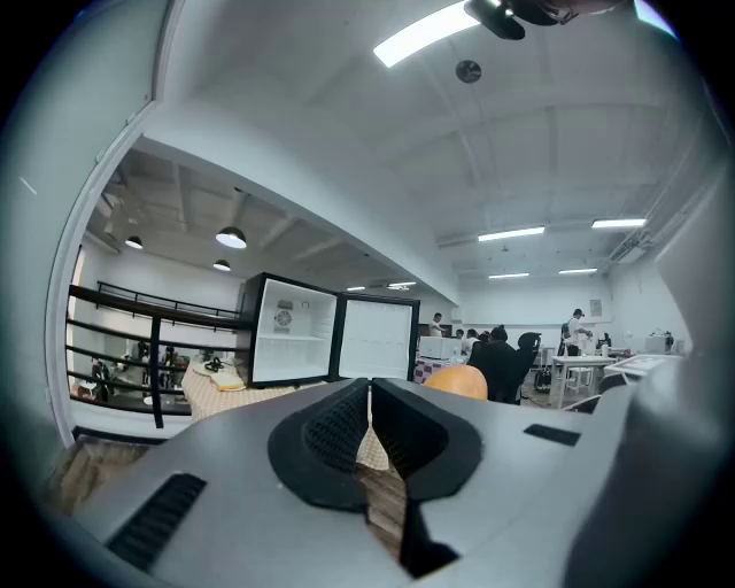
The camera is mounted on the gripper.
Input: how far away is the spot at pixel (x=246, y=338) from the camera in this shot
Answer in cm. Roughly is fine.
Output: roughly 65cm
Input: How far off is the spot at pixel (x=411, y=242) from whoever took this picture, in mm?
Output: roughly 3390mm
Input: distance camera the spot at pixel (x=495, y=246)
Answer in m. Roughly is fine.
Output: roughly 4.01m
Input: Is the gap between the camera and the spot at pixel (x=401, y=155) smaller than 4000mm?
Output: yes
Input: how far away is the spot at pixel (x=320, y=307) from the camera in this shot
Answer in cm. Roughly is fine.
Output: roughly 99cm
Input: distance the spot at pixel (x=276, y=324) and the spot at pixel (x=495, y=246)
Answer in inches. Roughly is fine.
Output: roughly 207in
